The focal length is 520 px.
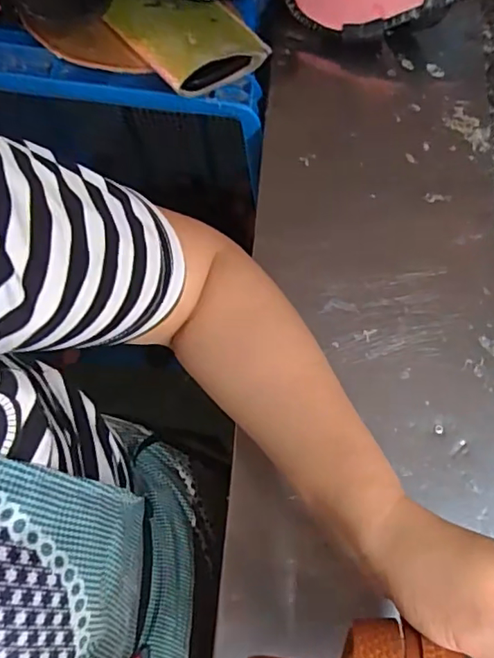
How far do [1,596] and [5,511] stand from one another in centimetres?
3.1

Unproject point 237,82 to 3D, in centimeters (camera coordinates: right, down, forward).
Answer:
(0.1, -24.6, 57.3)

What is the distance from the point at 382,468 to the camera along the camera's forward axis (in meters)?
0.27

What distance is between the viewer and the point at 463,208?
504 mm

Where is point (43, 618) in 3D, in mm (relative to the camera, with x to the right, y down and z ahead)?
(-80, 120, 222)

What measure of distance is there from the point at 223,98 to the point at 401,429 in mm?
377

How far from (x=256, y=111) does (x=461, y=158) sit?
22.0 centimetres

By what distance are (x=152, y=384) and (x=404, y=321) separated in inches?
33.07

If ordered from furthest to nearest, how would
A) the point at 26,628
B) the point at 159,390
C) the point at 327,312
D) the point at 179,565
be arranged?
the point at 159,390 → the point at 327,312 → the point at 179,565 → the point at 26,628

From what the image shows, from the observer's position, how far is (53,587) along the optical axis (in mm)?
229

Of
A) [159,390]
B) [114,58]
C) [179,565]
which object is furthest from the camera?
[159,390]

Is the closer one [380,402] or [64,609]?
[64,609]

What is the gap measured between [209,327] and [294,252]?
198 millimetres

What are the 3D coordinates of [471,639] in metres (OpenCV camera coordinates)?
(0.104, 0.143, 0.212)

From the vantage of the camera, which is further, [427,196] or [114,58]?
[114,58]

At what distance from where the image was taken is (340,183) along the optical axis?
52.7 cm

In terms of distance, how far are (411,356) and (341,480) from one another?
8.27 inches

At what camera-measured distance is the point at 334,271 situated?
489mm

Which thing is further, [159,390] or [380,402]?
[159,390]

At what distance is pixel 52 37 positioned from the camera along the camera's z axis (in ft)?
1.99

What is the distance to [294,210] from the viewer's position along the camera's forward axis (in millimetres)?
526

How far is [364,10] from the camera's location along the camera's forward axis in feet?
1.92

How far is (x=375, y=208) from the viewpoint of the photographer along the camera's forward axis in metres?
0.51
